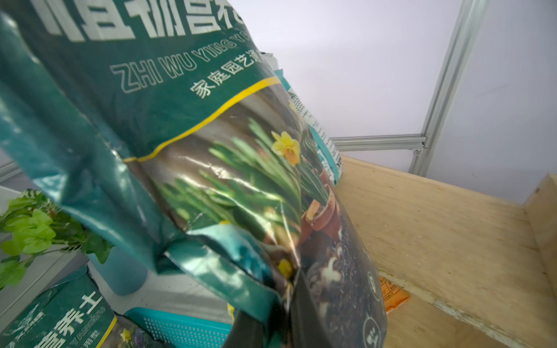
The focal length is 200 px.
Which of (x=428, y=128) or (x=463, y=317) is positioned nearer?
(x=463, y=317)

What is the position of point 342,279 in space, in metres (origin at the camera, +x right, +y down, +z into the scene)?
(0.037, 0.056, 0.107)

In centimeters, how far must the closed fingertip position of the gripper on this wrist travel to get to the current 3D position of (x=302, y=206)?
3.7

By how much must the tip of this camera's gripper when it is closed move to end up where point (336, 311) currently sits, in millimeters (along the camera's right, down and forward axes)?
(30, 16, 2)

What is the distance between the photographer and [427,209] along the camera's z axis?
278 mm

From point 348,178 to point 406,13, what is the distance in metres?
0.371

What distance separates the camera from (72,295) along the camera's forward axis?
39.7 cm

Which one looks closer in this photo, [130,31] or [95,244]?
[130,31]

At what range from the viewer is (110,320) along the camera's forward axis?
413mm

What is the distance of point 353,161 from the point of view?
387 mm

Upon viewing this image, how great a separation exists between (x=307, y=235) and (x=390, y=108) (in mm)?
542

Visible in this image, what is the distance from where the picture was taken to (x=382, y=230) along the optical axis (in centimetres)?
25.5

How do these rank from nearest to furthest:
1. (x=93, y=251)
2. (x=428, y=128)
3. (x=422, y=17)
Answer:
(x=422, y=17)
(x=93, y=251)
(x=428, y=128)

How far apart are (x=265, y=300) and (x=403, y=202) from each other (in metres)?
0.297

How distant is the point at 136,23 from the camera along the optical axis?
3.24 inches

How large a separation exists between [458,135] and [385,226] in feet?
1.222

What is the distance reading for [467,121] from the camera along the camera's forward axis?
43.0cm

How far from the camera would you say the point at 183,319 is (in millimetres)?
475

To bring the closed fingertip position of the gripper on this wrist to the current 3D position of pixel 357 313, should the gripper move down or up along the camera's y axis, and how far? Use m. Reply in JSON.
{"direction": "down", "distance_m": 0.023}

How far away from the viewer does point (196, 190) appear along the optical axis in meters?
0.078

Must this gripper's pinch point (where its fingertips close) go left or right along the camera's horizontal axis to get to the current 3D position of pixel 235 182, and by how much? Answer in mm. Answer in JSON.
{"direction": "left", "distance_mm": 18}

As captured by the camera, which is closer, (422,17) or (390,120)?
(422,17)

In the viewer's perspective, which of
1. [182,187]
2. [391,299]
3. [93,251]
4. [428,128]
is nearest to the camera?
[182,187]

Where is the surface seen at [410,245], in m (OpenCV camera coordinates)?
(0.163, 0.085, 0.235)

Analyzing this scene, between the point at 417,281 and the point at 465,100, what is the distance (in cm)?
43.9

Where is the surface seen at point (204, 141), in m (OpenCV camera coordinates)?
(-0.031, -0.012, 0.087)

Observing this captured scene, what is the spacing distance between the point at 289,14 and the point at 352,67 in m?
0.185
